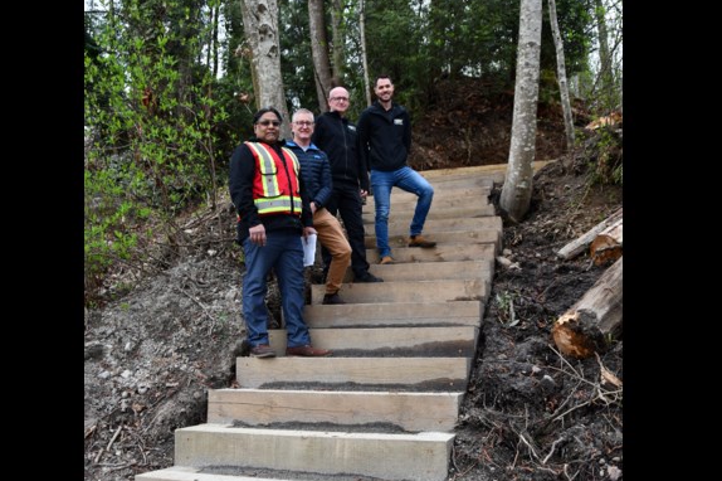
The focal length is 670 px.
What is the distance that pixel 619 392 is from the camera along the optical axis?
4.01 metres

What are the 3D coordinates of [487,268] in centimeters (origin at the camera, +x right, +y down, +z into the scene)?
(113, 25, 601)

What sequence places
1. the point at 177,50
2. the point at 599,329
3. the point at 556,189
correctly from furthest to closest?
the point at 177,50, the point at 556,189, the point at 599,329

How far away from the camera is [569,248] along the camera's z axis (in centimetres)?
604

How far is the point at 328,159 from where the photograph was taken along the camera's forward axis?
6.18 meters

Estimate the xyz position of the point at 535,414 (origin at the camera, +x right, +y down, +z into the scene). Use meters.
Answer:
(1.09, 1.09, 4.16)

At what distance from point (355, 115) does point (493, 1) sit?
10.5 ft

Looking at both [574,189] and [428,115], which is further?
[428,115]

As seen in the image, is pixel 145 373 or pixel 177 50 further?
pixel 177 50

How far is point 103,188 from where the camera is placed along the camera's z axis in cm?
612

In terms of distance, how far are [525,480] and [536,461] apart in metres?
0.19

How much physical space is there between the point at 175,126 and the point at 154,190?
0.72m

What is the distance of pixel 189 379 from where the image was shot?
5.22m

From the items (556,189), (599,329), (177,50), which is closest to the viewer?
(599,329)

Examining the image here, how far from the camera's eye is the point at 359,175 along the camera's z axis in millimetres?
6630

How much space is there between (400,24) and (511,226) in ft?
21.8

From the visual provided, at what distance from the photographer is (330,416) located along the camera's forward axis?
4469 mm

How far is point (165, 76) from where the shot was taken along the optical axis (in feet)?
21.0

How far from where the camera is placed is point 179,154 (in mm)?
6924

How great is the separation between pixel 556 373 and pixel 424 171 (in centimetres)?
786

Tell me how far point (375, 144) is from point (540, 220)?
75.7 inches

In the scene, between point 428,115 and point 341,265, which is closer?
point 341,265

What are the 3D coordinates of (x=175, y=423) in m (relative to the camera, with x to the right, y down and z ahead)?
(-1.37, 1.35, 4.88)
